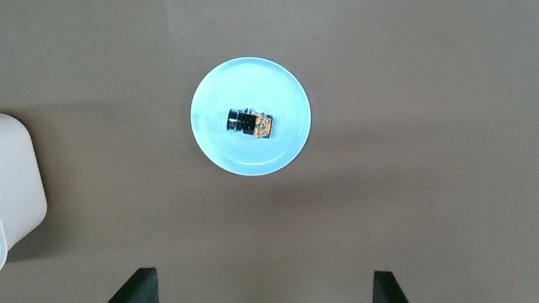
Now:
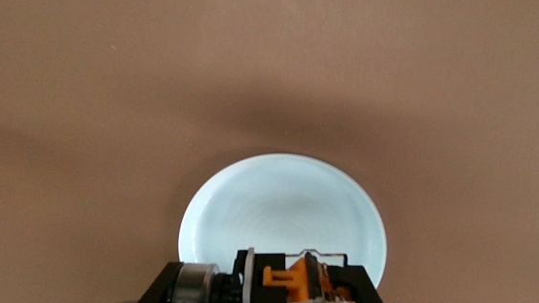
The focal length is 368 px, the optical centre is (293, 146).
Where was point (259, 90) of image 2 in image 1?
[209, 33]
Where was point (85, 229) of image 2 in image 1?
[142, 146]
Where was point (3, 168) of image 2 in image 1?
[88, 125]
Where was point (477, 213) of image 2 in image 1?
[353, 62]
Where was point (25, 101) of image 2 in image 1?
[89, 83]
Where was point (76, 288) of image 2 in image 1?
[147, 185]
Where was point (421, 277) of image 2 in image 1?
[337, 111]
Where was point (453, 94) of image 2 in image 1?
out of view
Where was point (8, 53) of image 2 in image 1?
[74, 59]
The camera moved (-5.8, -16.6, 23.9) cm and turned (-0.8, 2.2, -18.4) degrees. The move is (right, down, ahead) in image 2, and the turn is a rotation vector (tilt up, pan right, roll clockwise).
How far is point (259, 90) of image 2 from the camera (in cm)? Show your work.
Match in image 1: (209, 33)
Lens distortion: small
Corrected for the turn = (209, 33) rotated by (0.8, -2.2, 18.4) degrees = (235, 3)
Shift in y = 3 - 90 = -87 px
Pixels from centre = 3 - 146 = -143 px
Depth = (focal length * move down - pixels from centre * move ahead) / shift = (368 * (-16.6) - (-143) * 23.9) / (-87) = (-6108.8 - (-3417.7)) / (-87) = -2691.1 / (-87) = 30.9 cm
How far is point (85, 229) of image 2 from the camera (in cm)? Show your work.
Match in image 1: (142, 146)
Lens distortion: small
Corrected for the turn = (142, 146) rotated by (0.8, -2.2, 18.4) degrees = (134, 90)
Shift in y = 90 - 229 = -139 px
Pixels from centre = 90 - 146 = -56 px
Depth = (focal length * move down - pixels from centre * move ahead) / shift = (368 * (-16.6) - (-56) * 23.9) / (-139) = (-6108.8 - (-1338.4)) / (-139) = -4770.4 / (-139) = 34.3 cm
